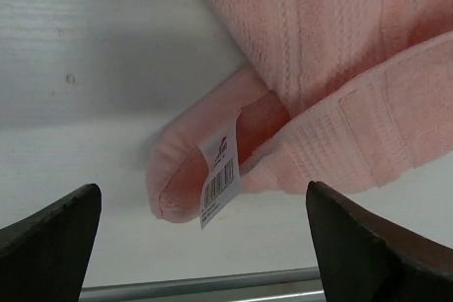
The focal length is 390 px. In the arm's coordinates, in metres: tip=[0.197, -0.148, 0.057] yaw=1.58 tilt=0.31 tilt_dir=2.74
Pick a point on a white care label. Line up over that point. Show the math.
White care label: at (222, 187)
Where the gripper would land: (196, 126)
Error right in the image ≈ 0.008 m
Error up in the image ≈ -0.008 m
Image right, in the arm's axes = (cos(yaw), sin(yaw)) = (cos(1.58), sin(1.58)) = (-0.009, 1.000)
Image up, in the arm's axes = (-sin(yaw), cos(yaw)) = (-1.000, -0.009)
Move = error right × image right + error up × image up = 0.008 × (-0.009, 1.000) + (-0.008) × (-1.000, -0.009) = (0.008, 0.008) m
New position = tip + move = (0.197, -0.148) + (0.008, 0.008) = (0.205, -0.140) m
Distance to move = √(0.008² + 0.008²) = 0.011 m
Lined up before moving (within 0.02 m)? 0.011 < 0.02, so yes
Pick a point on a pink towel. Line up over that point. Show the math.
Pink towel: at (375, 6)
Where the gripper would land: (196, 126)
Error right in the image ≈ 0.082 m
Error up in the image ≈ 0.055 m
Image right, in the arm's axes = (cos(yaw), sin(yaw)) = (cos(1.58), sin(1.58)) = (-0.009, 1.000)
Image up, in the arm's axes = (-sin(yaw), cos(yaw)) = (-1.000, -0.009)
Move = error right × image right + error up × image up = 0.082 × (-0.009, 1.000) + 0.055 × (-1.000, -0.009) = (-0.056, 0.082) m
New position = tip + move = (0.197, -0.148) + (-0.056, 0.082) = (0.141, -0.066) m
Distance to move = √((-0.056)² + 0.082²) = 0.099 m
Lined up before moving (within 0.02 m)? 0.099 ≥ 0.02, so no
